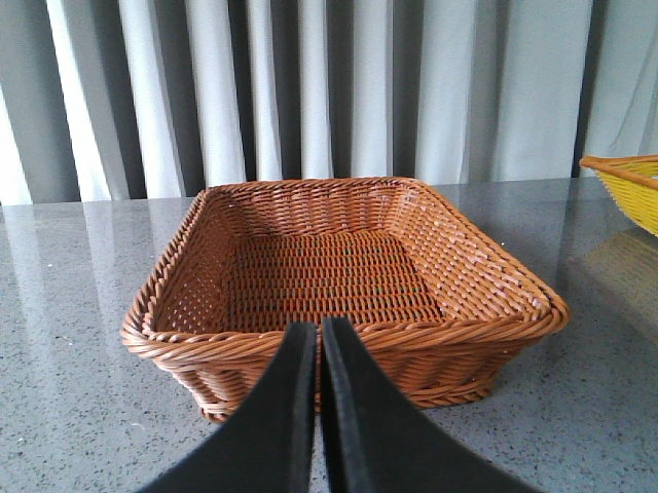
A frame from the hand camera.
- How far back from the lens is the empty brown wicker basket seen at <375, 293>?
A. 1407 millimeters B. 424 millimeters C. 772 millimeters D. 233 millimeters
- B.
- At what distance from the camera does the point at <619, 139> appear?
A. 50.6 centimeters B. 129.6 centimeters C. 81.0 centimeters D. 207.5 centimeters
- C.
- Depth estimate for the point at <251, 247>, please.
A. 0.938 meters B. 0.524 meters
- B.
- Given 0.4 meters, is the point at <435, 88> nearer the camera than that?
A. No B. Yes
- A.
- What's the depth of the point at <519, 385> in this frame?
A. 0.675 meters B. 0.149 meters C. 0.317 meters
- C.
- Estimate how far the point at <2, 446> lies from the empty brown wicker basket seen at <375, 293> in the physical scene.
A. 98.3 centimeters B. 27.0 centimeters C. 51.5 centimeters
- B.
